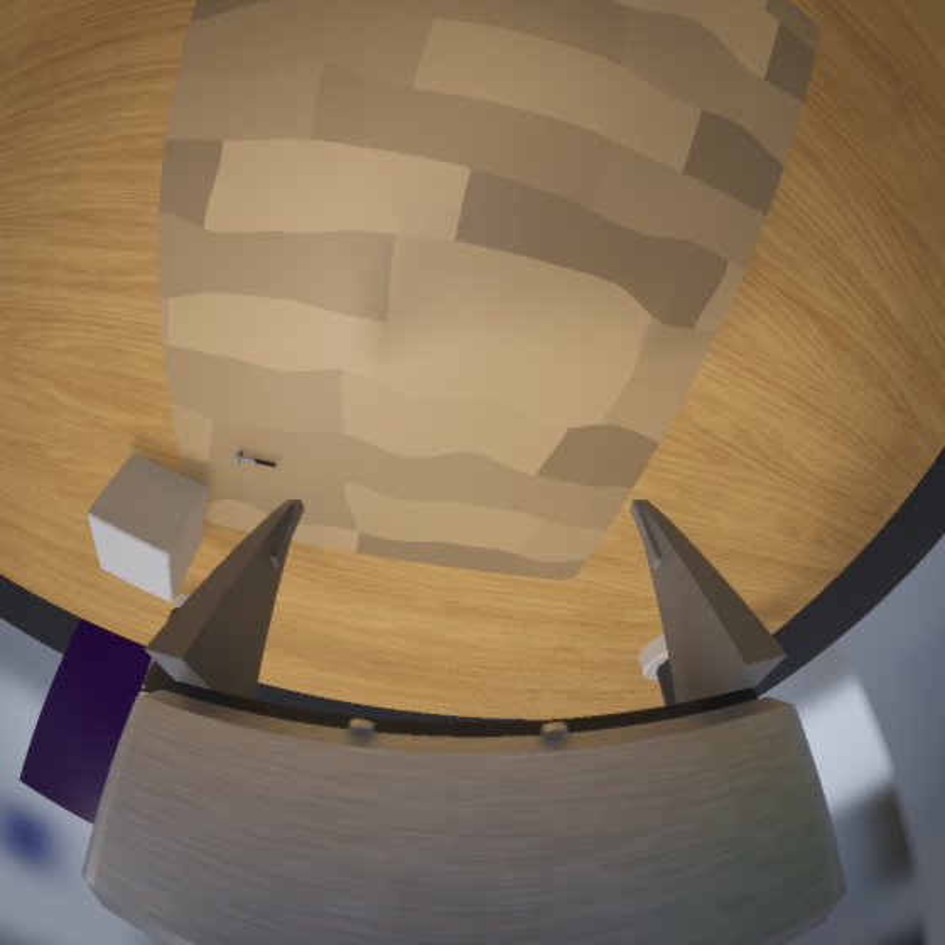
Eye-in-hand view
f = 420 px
Prompt: How far is point x=326, y=198 laterally from where the fingertips are? Answer in centimetres. Just the number. Count right as positive.
Response: -5.4

Prompt: what sideways move puts the gripper in line with the cube? Answer in centimetres. Just the number. Use signs: + is right.
Response: -17.0

Prompt: Where does the bolt sit laterally compared with the fingertips? Answer in centimetres. Just the number. Positive means right.
Response: -11.4

Prompt: distance camera the bolt
Answer in centimetres. Just the number.
Response: 20.0

Prompt: How much do the fingers need to go left or right to get in line with point x=772, y=577? Answer in centimetres. Just the number. Use signs: + is right.
Response: 27.3

Prompt: Estimate the distance between the fingertips and point x=292, y=264. Answer in centimetres. Just the number.
Response: 11.9

